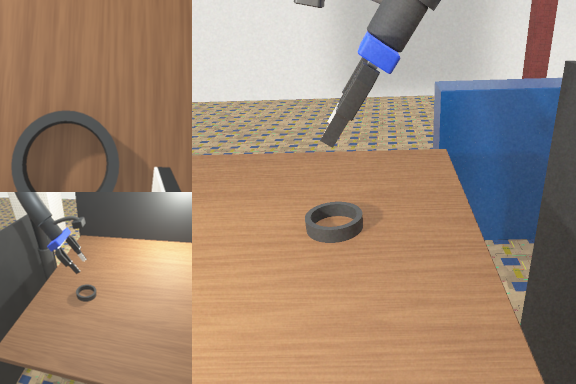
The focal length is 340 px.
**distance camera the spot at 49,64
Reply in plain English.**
Seen from the camera, the spot at 49,64 lies at a depth of 34.2 cm.

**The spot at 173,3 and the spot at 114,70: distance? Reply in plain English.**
Between the spot at 173,3 and the spot at 114,70, the distance is 9.6 cm.

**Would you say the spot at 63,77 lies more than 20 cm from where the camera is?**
yep

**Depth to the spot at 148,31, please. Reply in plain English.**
The camera is separated from the spot at 148,31 by 35.2 cm.

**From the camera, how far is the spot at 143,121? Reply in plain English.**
The estimated depth of the spot at 143,121 from the camera is 33.6 cm.

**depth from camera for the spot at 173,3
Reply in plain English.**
The z-distance from the camera to the spot at 173,3 is 35.9 cm.

